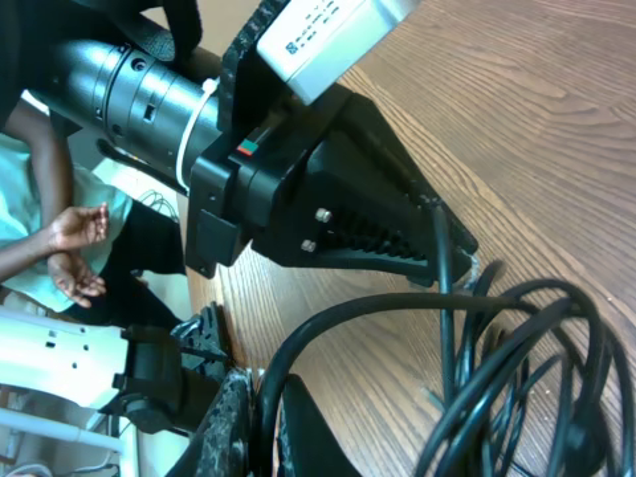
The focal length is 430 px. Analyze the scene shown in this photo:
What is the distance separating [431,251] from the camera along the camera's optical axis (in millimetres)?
175

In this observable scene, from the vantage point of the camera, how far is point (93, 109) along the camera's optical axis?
0.170 meters

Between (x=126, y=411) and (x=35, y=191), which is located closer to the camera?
(x=126, y=411)

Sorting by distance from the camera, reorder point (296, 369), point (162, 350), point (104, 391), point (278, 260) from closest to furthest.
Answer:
point (278, 260) → point (104, 391) → point (162, 350) → point (296, 369)

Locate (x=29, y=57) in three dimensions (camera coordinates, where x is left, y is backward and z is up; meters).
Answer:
(0.121, -0.168, 0.076)

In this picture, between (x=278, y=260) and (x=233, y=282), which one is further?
(x=233, y=282)

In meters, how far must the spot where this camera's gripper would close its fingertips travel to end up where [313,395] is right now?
0.387

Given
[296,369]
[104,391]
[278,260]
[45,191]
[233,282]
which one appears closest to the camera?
[278,260]

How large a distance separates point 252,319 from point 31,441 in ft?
7.917

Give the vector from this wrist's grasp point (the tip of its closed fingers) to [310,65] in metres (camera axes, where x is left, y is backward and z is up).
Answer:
(-0.007, -0.035, 0.086)

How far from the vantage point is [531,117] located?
19.07 inches

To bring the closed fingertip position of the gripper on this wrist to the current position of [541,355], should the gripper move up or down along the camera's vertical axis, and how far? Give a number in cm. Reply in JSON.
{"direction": "down", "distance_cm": 6.0}

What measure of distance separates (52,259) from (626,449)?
3.252 feet

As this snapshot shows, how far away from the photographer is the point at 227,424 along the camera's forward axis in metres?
0.067

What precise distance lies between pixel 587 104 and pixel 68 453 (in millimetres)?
2407

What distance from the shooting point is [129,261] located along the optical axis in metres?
1.094

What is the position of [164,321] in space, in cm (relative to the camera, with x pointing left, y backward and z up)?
(45.5, -124.0, -24.6)

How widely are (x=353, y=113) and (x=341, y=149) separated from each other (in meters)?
0.020

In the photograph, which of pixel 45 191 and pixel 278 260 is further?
pixel 45 191

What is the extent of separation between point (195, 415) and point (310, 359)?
5.37 inches

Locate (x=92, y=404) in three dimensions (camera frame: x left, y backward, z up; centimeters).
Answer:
(20.4, -37.0, -15.1)

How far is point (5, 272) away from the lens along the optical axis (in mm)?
875

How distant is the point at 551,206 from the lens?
42.1 centimetres

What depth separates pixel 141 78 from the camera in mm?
163

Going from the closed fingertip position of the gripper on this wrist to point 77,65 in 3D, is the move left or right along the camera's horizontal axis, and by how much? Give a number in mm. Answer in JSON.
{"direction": "left", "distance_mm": 89}

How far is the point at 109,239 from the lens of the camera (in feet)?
3.327

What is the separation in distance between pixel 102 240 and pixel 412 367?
0.849 metres
